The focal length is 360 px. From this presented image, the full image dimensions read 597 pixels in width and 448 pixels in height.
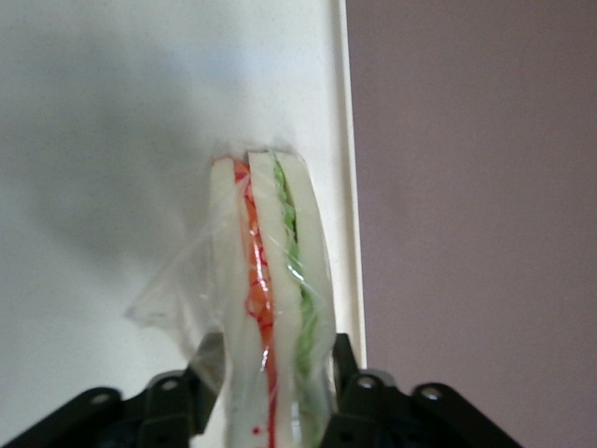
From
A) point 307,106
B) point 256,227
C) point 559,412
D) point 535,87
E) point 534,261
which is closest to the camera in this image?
point 256,227

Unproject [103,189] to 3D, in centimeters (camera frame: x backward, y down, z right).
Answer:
(-18.0, -1.7, -10.0)

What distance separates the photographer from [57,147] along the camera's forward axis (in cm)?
17.2

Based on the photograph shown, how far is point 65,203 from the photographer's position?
0.584 ft

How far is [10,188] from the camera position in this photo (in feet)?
0.566

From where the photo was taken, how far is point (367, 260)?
21.6 cm

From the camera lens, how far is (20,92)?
164 mm

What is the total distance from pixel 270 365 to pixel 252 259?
0.136 feet

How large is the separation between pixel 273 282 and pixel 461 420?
3.08 inches

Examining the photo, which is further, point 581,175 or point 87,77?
point 581,175

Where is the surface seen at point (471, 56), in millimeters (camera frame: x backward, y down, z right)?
(-198, -94, 94)

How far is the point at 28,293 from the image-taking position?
7.28 inches

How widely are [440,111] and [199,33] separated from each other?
0.135 metres

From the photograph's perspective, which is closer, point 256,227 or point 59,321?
point 256,227

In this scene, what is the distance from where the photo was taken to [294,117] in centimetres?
18.7

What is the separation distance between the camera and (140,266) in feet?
0.628

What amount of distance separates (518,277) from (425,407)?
18.3 centimetres
